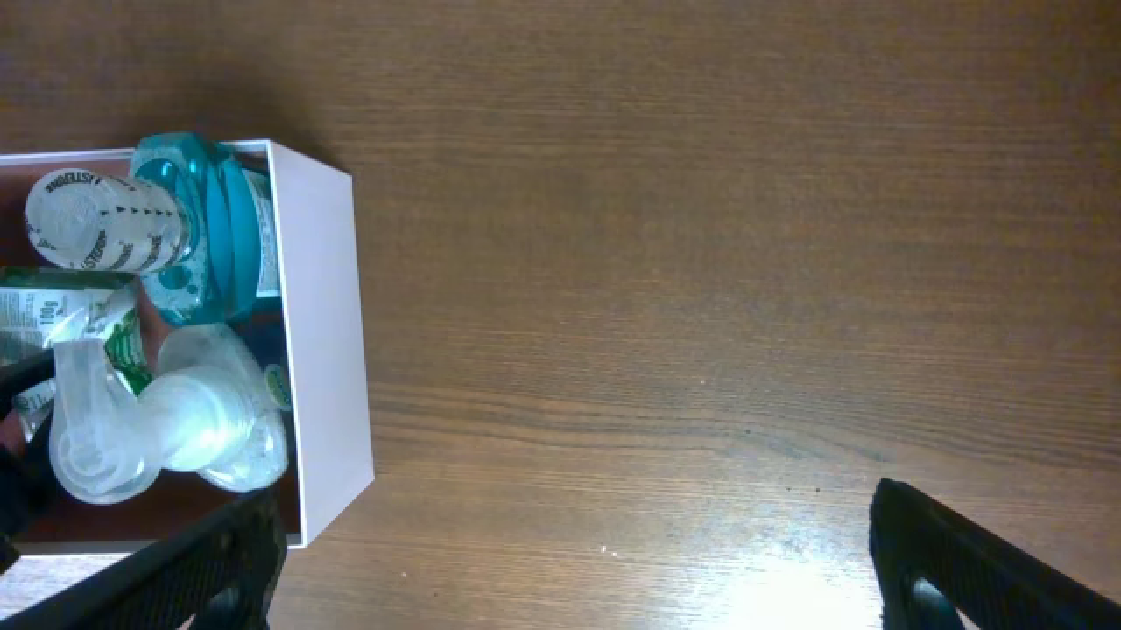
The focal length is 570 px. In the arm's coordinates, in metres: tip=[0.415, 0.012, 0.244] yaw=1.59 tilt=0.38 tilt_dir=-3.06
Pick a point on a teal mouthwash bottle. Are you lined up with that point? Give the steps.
Teal mouthwash bottle: at (172, 224)
Going straight down, the gripper lands at: (568, 351)
Offset right in the picture ≈ -0.140 m
Offset up in the picture ≈ 0.062 m
Picture right, in the arm's axes = (cos(yaw), sin(yaw)) = (cos(1.59), sin(1.59)) = (-0.019, 1.000)
Picture up, in the arm's axes = (-sin(yaw), cos(yaw)) = (-1.000, -0.019)
Move = offset right × picture right + offset up × picture up = -0.140 × (-0.019, 1.000) + 0.062 × (-1.000, -0.019) = (-0.059, -0.141) m
Goal = tip + move = (0.415, 0.012) + (-0.059, -0.141) = (0.356, -0.129) m
Distance to move = √((-0.059)² + (-0.141)²) = 0.153 m
Lined up (within 0.02 m)? 0.153 ≥ 0.02, so no
